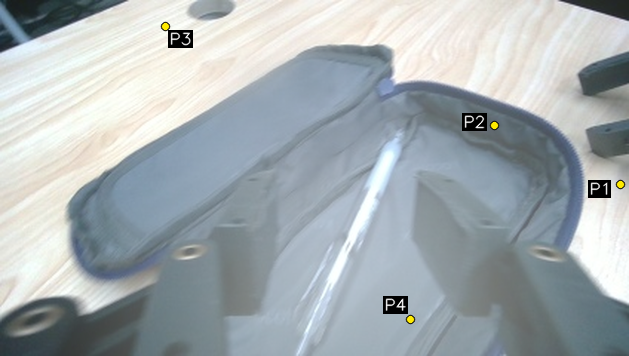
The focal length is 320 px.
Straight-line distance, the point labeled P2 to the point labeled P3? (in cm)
32.0 centimetres
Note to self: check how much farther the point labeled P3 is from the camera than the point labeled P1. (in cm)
12.1 centimetres
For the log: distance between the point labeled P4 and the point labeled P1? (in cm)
17.5 centimetres
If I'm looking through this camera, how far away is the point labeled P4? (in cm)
15.2 centimetres
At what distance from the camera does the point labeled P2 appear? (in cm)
19.2 centimetres
